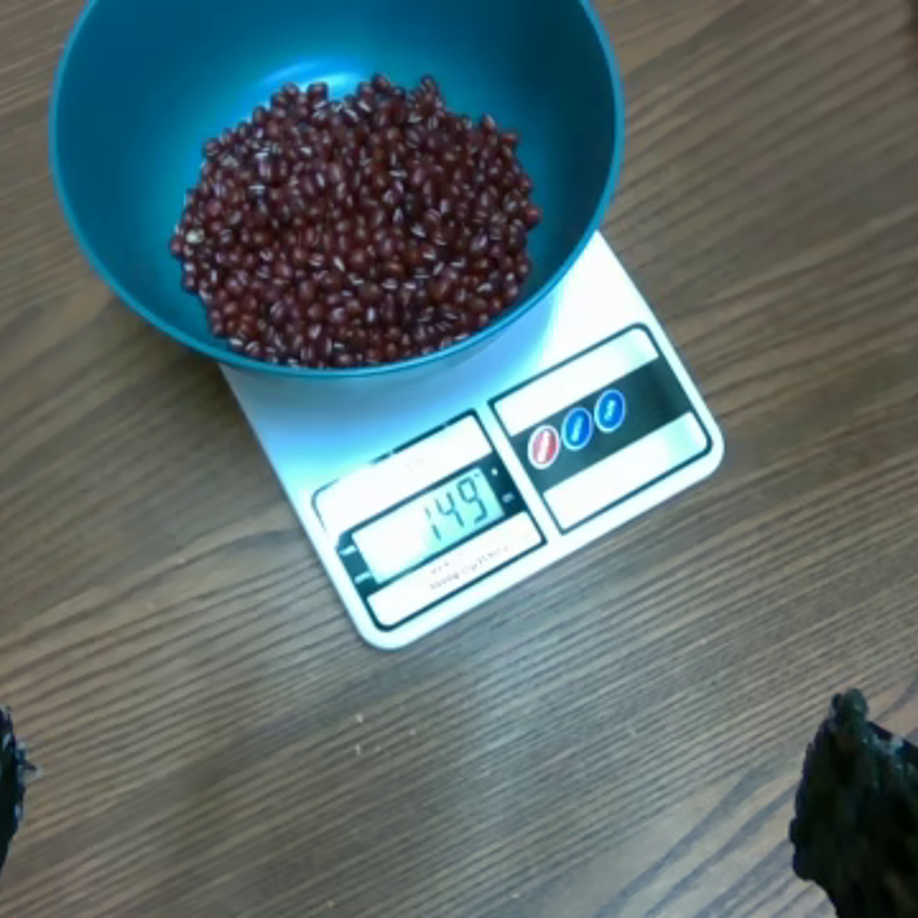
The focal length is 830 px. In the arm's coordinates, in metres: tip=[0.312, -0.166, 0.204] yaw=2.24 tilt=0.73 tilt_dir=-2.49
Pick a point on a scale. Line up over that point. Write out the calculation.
Scale: pixel (636, 437)
Going straight down, the gripper lands at: (406, 713)
Gap right in the picture ~ 0.084 m
Gap up in the picture ~ 0.099 m
Picture right, in the arm's axes = (cos(yaw), sin(yaw)) = (cos(2.24), sin(2.24)) = (-0.620, 0.784)
Picture up, in the arm's axes = (-sin(yaw), cos(yaw)) = (-0.784, -0.620)
Move = gap right * picture right + gap up * picture up = 0.084 * (-0.620, 0.784) + 0.099 * (-0.784, -0.620) = (-0.130, 0.004) m
New position = tip + move = (0.312, -0.166) + (-0.130, 0.004) = (0.182, -0.162) m
Length of the move = sqrt((-0.130)**2 + 0.004**2) = 0.130 m
Lined up to begin with (within 0.02 m)? 0.130 >= 0.02, so no
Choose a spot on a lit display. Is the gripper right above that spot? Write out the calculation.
Lit display: pixel (437, 518)
Going straight down, the gripper lands at: (406, 713)
Gap right in the picture ~ 0.010 m
Gap up in the picture ~ 0.067 m
Picture right, in the arm's axes = (cos(yaw), sin(yaw)) = (cos(2.24), sin(2.24)) = (-0.620, 0.784)
Picture up, in the arm's axes = (-sin(yaw), cos(yaw)) = (-0.784, -0.620)
Move = gap right * picture right + gap up * picture up = 0.010 * (-0.620, 0.784) + 0.067 * (-0.784, -0.620) = (-0.059, -0.034) m
New position = tip + move = (0.312, -0.166) + (-0.059, -0.034) = (0.253, -0.200) m
Length of the move = sqrt((-0.059)**2 + (-0.034)**2) = 0.068 m
Lined up (within 0.02 m)? 0.068 >= 0.02, so no
